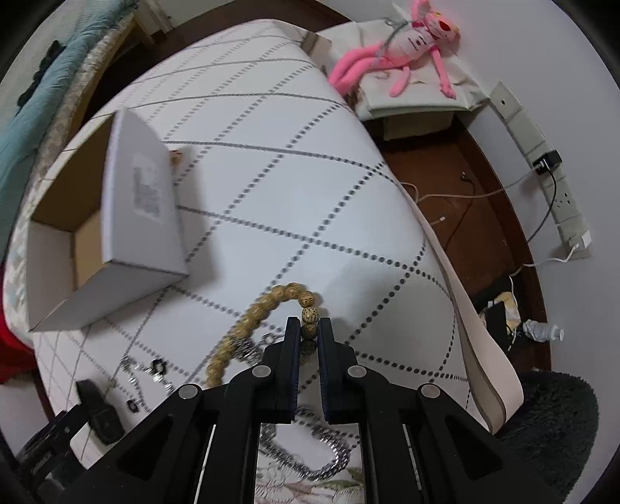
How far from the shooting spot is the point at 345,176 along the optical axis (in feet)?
0.48

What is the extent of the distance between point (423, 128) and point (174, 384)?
2.292 ft

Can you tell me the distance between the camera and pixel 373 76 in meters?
0.44

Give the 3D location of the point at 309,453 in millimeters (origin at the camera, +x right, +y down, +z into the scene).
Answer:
(1, 130, 126)

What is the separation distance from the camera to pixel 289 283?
0.466ft

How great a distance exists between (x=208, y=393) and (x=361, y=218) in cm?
12.2

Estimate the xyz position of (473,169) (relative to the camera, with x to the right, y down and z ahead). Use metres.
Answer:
(0.505, -0.289, 0.561)

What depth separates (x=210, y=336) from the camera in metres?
0.14

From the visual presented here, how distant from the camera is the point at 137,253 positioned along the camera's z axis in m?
0.10

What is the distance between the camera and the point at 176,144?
17.0 cm

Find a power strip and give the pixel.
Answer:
[558,185]

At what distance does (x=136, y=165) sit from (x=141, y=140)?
0.03m

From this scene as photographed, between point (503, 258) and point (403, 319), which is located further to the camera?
point (503, 258)

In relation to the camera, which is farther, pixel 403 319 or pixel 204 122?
pixel 204 122

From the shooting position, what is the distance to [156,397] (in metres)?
0.14

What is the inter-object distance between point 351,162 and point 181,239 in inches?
5.10

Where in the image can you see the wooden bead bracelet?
[247, 317]

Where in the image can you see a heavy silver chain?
(310, 461)

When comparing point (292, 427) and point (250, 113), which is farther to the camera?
point (250, 113)

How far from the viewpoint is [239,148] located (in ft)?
0.52

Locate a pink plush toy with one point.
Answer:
(407, 39)
